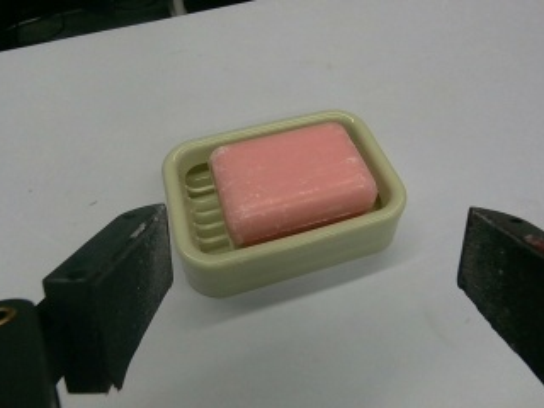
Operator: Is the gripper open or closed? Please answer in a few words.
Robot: The gripper is open.
Operator: From the viewpoint of this shot, is the surface at 218,77 under 13 centimeters away? Yes or no?
Robot: no
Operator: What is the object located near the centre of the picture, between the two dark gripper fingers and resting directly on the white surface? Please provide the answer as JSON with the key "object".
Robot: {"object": "soap dish"}
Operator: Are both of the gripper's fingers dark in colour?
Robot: Yes, both of the gripper's fingers are dark in colour.
